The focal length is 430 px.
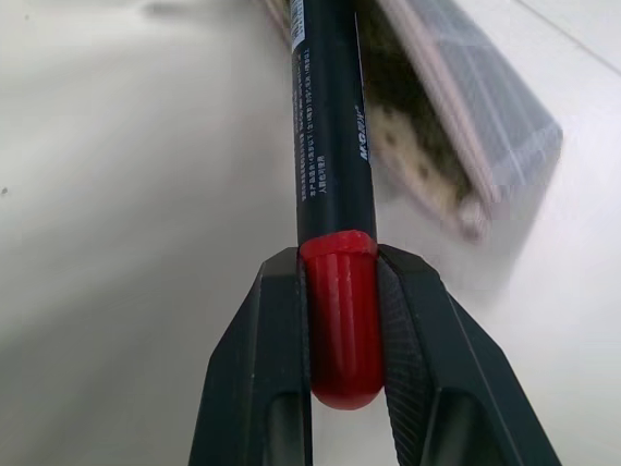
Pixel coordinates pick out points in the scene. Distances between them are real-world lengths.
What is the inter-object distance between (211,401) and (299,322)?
0.057 ft

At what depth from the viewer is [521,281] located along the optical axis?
160 millimetres

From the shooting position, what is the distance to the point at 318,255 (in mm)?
88

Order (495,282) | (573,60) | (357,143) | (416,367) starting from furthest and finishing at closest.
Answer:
(573,60)
(495,282)
(357,143)
(416,367)

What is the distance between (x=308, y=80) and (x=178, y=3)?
126 millimetres

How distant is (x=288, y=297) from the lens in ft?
0.241

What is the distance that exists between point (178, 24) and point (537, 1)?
0.232 meters

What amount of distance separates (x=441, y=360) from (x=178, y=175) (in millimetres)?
119

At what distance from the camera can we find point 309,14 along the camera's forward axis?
0.376ft

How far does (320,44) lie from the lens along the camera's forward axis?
111 millimetres

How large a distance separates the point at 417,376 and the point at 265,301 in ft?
0.088

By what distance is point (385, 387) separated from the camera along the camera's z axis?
8.0 cm

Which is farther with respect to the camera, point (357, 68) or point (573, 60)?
point (573, 60)

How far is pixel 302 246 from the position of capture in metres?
0.093

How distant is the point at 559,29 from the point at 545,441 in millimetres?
287

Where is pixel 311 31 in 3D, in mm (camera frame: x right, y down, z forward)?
(0, -53, 113)

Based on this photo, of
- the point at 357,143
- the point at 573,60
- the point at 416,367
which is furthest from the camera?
the point at 573,60

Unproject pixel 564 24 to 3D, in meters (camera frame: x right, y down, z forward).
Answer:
(0.159, -0.130, 0.273)

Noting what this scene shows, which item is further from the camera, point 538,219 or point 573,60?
point 573,60

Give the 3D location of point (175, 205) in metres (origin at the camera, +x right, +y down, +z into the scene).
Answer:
(-0.046, -0.010, 0.146)

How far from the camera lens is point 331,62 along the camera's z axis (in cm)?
10.9

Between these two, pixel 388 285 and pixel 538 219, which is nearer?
pixel 388 285

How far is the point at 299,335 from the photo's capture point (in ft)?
0.216
